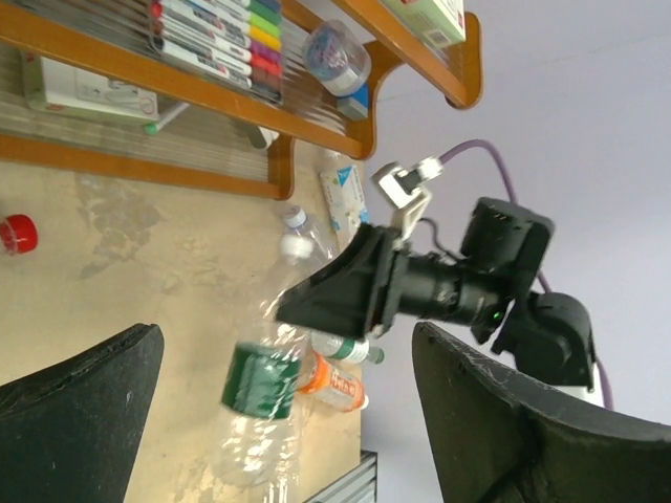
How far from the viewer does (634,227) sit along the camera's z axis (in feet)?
2.356

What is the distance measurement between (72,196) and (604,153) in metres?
0.763

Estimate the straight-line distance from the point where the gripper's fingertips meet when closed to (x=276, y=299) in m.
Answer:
0.267

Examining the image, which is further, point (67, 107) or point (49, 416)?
point (67, 107)

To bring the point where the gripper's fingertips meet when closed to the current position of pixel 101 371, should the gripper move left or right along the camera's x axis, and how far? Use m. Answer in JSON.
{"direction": "left", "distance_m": 0.037}

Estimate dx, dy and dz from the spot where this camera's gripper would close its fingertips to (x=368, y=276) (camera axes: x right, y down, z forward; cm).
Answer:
(4.4, -0.4, 24.3)

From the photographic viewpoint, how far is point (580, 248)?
75.6 centimetres

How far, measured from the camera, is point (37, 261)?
395 mm

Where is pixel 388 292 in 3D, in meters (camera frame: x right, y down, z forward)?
(0.044, 0.035, 0.390)

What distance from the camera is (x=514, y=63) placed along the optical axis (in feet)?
2.621

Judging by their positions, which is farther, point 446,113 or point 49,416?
point 446,113

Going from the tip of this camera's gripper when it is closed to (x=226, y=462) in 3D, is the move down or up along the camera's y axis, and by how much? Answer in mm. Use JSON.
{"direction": "down", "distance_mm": 161}

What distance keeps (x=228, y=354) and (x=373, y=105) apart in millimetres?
378

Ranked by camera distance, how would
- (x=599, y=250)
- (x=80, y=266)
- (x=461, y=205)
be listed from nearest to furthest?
(x=80, y=266) → (x=599, y=250) → (x=461, y=205)

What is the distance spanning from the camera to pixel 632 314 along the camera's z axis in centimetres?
71.3

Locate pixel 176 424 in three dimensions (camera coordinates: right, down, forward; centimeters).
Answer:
(-18.9, 20.6, 52.2)

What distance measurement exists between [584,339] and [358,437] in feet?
1.986

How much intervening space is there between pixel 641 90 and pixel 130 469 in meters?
0.860

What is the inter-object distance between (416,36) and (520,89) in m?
0.508

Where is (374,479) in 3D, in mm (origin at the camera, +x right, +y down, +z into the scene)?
(80, 472, 932)

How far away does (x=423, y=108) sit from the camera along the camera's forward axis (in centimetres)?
91.3

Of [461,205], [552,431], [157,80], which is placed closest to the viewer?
[552,431]

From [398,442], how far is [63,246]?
0.740 meters

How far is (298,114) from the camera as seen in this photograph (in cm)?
47.4

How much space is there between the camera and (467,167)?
860 millimetres

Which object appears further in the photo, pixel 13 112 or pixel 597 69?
pixel 597 69

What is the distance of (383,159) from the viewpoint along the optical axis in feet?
3.127
